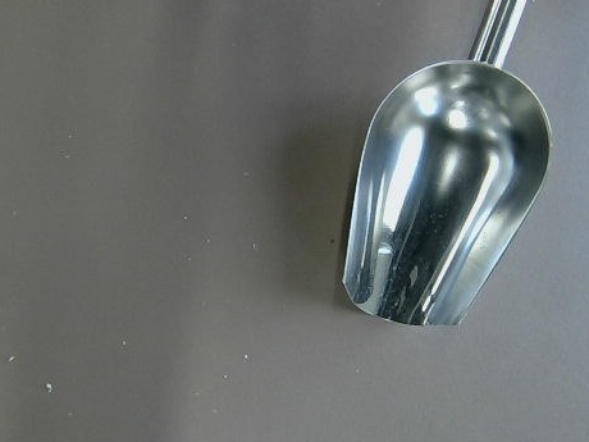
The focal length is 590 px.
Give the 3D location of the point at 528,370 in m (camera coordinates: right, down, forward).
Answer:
(0.136, 0.087, 0.357)

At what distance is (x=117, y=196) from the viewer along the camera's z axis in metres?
0.339

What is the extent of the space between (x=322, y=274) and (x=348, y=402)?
75mm

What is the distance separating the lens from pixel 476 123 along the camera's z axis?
332 mm

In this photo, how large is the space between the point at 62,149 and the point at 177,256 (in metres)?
0.092

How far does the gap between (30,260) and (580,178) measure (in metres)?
0.328

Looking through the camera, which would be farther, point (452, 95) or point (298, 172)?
point (298, 172)

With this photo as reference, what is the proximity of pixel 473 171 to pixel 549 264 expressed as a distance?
7.9 cm

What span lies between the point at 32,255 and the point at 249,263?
12.5 cm

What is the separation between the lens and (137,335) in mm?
337

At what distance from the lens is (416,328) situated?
353mm

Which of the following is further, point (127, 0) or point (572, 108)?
point (572, 108)

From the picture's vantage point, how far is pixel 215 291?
1.123 ft

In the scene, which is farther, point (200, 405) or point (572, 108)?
point (572, 108)

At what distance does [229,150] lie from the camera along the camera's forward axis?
0.346 m

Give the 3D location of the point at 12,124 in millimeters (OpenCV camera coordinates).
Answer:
(-165, -56, 334)

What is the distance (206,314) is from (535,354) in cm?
19.4

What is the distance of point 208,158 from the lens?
34.5 cm

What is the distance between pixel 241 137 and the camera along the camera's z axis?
34.7 cm

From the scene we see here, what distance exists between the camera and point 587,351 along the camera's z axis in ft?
1.185

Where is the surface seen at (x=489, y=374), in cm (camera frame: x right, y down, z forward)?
(11.3, 8.9, 35.5)
